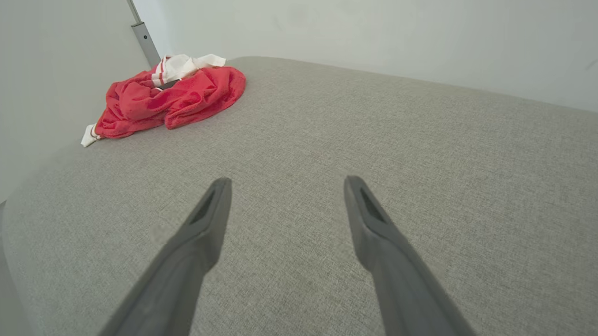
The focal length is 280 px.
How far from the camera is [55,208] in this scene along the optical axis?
0.308 metres

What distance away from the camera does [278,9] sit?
0.669 m

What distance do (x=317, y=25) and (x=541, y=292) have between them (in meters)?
0.619

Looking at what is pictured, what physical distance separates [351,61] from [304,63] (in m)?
0.172

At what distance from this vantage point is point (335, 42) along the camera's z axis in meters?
0.618

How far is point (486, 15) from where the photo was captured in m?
0.424

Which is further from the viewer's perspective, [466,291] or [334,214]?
[334,214]

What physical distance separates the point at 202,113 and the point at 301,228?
0.229 metres

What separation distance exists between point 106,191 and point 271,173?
0.619ft

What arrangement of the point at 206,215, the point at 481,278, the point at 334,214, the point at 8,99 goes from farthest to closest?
the point at 8,99 → the point at 334,214 → the point at 481,278 → the point at 206,215

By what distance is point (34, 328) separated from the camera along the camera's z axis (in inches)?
8.51

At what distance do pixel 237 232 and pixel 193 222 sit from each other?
0.138 metres

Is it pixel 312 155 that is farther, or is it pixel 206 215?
pixel 312 155

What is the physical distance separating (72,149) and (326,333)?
1.464ft

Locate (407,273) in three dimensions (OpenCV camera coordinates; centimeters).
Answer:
(2.8, 2.7, 7.0)

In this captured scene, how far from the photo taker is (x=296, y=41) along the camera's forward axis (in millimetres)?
687

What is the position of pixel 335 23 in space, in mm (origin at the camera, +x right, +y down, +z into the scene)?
(76, -304, 595)

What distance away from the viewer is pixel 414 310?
2.46 inches

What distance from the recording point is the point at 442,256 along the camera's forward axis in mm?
173

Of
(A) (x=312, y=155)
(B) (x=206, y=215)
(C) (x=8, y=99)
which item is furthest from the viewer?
(C) (x=8, y=99)

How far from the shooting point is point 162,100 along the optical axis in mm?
356

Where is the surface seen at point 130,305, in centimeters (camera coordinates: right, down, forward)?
(-3.7, 3.0, 5.9)
